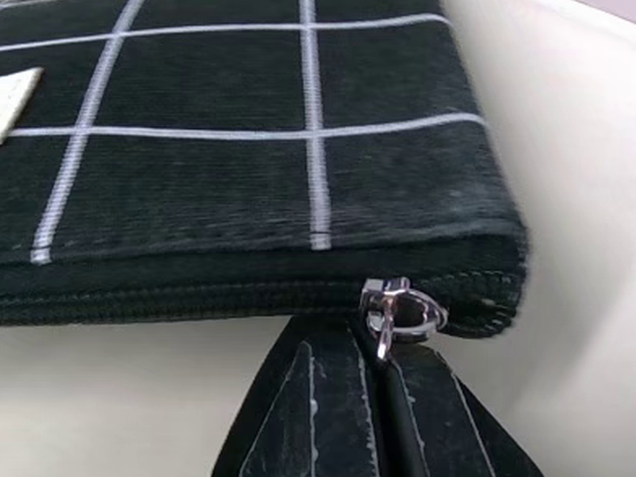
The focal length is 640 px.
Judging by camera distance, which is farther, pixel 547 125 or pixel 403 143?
pixel 547 125

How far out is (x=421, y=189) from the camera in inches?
3.77

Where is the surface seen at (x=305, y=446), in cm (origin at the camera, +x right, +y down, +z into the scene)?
(-0.1, 2.1, 6.3)

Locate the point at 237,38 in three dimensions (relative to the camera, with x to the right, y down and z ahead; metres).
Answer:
(-0.017, -0.042, 0.138)

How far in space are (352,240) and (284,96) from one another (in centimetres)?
4.4

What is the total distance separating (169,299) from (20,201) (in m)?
0.031

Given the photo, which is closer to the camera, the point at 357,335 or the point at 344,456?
the point at 344,456

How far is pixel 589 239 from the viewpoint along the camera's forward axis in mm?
138

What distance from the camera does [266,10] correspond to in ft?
0.483

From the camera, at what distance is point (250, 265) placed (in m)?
0.088

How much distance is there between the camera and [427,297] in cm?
8.6

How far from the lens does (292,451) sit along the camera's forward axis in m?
0.064

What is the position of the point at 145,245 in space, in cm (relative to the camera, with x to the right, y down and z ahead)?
(-2.4, 0.1, 9.0)

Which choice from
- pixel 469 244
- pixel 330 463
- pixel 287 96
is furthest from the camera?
pixel 287 96

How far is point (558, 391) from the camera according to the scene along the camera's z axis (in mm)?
117

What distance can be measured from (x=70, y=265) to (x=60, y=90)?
51mm

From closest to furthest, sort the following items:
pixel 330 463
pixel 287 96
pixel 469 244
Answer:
pixel 330 463 < pixel 469 244 < pixel 287 96

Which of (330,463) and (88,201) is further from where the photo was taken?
(88,201)

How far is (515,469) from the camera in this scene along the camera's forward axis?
0.064 metres

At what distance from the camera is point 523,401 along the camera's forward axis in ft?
0.384

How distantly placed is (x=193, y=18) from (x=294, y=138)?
0.182ft

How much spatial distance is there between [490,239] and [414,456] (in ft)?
0.116
